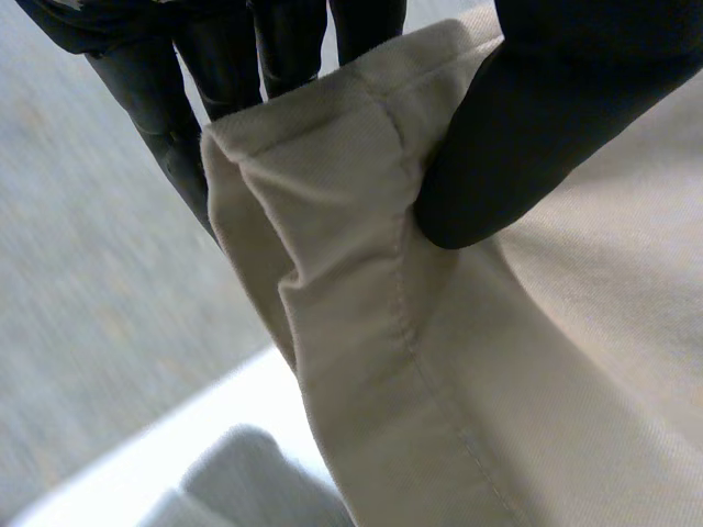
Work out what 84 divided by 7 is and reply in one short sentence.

84 divided by 7 is 12.

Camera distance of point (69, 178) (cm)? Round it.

52 centimetres.

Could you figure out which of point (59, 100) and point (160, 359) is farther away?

Point (160, 359).

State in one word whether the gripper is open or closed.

Closed

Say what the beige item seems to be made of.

Woven fabric, possibly cotton twill.

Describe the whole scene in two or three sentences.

A black robotic hand reaches in from the top of the view and holds the corner of a beige piece of fabric with stitched seams. Behind it are a blurry grey surface and a bright white area with a shadow falling on it.

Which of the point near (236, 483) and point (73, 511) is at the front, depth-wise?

The point near (236, 483).

